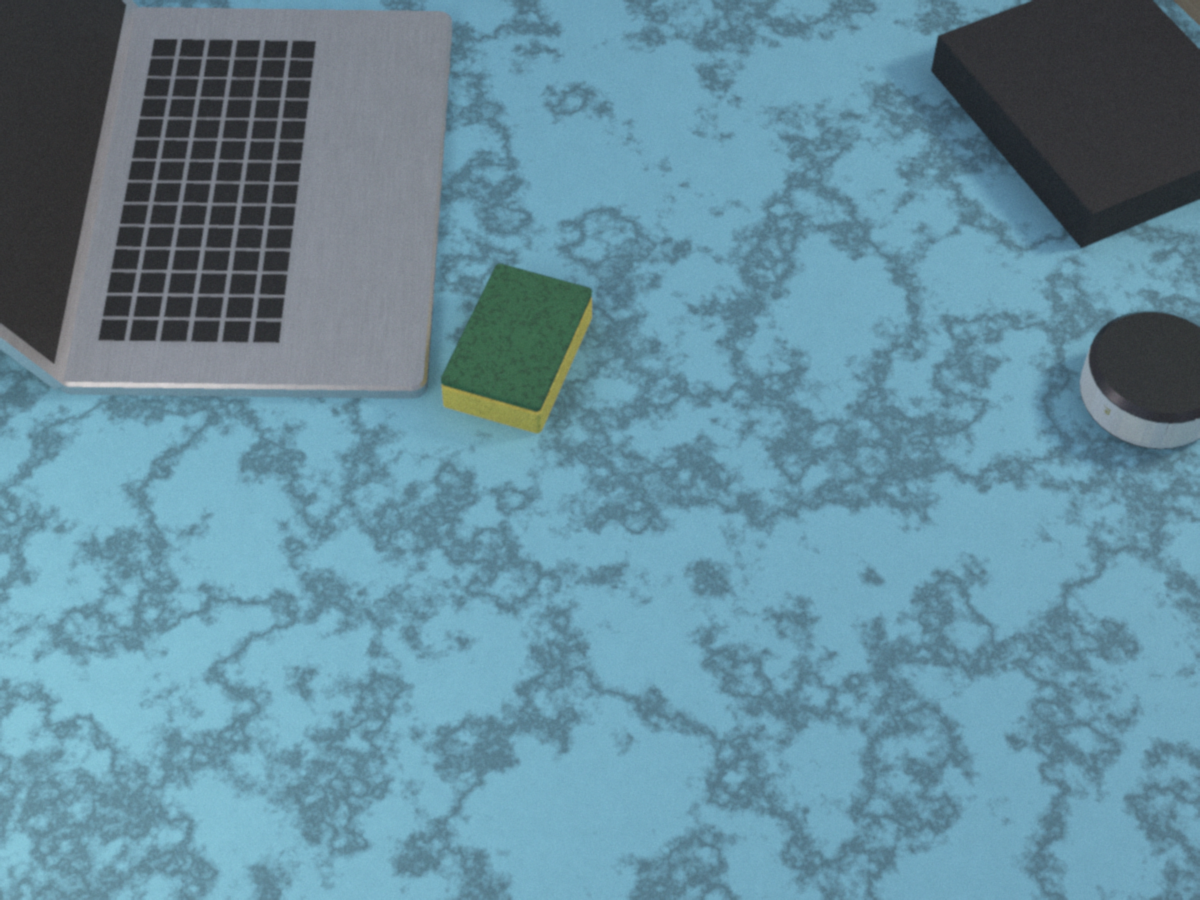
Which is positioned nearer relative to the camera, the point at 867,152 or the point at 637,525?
the point at 637,525

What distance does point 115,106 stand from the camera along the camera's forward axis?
4.554 feet

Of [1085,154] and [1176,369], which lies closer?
[1176,369]

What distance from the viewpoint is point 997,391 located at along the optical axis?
1.275 meters

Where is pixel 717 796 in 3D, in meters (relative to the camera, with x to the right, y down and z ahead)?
(0.063, 0.186, 1.116)

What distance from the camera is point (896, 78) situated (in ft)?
4.692

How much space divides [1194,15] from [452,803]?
104.3cm

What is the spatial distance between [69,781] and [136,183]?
16.60 inches

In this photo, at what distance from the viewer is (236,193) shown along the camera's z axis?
134.5cm

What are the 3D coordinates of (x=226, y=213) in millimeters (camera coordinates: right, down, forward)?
(-240, -152, 1335)

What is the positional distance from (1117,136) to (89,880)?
0.788 metres

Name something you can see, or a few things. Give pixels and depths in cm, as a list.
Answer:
- sponge [517, 348]: 125.4 cm

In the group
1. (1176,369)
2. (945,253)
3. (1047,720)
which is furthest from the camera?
(945,253)

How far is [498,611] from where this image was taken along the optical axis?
1.181 meters

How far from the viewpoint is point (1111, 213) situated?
52.20 inches

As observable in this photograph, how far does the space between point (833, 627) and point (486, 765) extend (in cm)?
21.3

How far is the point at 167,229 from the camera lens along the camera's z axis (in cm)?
132.6

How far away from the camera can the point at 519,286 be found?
1.282 m
